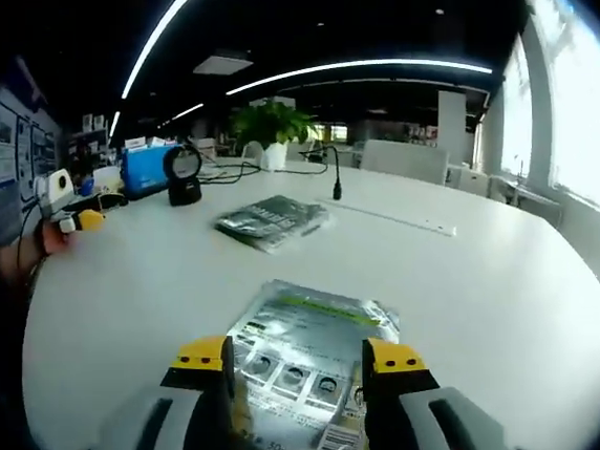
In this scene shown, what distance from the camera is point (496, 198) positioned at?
1.612m

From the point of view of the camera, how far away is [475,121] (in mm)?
3712

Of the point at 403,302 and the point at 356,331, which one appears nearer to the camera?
the point at 356,331

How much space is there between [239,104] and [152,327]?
20.271 feet

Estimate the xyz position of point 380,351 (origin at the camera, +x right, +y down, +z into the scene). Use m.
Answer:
(0.035, 0.056, 0.083)

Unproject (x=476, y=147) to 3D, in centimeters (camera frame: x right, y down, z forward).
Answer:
(425.6, -195.1, 389.4)

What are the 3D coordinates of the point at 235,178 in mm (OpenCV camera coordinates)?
(-223, -160, 736)

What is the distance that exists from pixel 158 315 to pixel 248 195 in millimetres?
391

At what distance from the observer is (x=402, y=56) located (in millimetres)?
2618

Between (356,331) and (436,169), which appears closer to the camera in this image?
(356,331)

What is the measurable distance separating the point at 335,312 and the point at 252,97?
6151 mm

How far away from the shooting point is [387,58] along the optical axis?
2770mm

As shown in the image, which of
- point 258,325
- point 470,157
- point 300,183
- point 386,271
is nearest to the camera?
point 258,325

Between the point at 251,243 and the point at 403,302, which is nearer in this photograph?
the point at 403,302

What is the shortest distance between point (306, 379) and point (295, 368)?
0.011 m

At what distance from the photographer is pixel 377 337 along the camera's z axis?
141 mm

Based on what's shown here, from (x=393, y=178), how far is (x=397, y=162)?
0.755ft

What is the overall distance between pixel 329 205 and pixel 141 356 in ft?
1.328

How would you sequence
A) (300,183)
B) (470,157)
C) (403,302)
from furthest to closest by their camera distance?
(470,157) → (300,183) → (403,302)

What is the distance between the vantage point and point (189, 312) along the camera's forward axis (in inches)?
6.34

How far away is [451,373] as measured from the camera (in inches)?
3.87

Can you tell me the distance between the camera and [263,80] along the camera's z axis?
418.8 cm

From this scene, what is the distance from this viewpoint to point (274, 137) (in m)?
0.837
